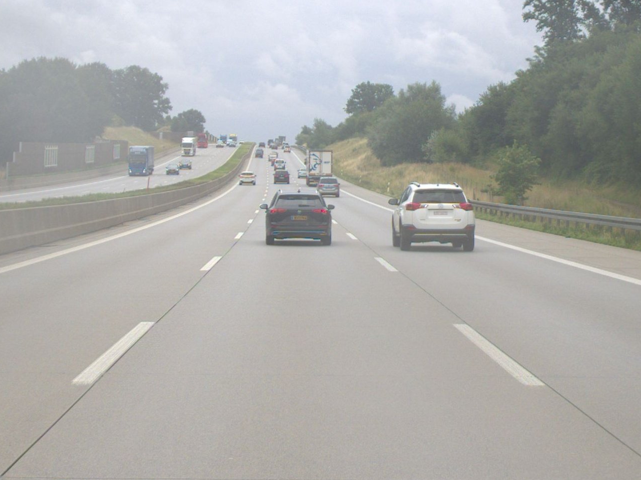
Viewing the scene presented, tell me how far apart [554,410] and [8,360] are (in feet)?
17.6

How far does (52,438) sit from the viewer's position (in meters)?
10.5

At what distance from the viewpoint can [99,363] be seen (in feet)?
48.0

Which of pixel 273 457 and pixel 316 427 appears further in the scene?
pixel 316 427

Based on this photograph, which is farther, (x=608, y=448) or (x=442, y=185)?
(x=442, y=185)

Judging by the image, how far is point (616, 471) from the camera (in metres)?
9.41

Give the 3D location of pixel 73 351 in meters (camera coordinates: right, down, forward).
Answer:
(-2.28, 1.03, 15.80)

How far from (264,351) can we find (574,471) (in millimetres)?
6919

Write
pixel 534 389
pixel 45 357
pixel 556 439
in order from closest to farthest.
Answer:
pixel 556 439
pixel 534 389
pixel 45 357

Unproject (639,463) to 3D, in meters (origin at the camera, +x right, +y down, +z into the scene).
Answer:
(1.80, 1.26, 9.72)

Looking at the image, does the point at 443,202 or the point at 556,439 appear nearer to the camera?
the point at 556,439

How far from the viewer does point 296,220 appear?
140 feet

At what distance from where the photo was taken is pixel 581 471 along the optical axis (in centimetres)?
939

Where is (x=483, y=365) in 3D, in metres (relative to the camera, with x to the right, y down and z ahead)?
(1.42, 1.09, 14.91)

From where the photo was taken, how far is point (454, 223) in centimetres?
3981

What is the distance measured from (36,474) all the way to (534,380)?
5.75 meters

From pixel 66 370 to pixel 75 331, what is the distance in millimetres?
3652

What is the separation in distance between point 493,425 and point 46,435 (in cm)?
290

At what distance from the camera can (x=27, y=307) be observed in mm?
21343

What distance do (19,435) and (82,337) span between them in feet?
22.7

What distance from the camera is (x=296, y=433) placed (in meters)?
10.7

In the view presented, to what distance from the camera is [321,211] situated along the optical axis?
4251 cm

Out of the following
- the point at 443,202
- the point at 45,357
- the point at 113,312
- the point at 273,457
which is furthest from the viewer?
the point at 443,202
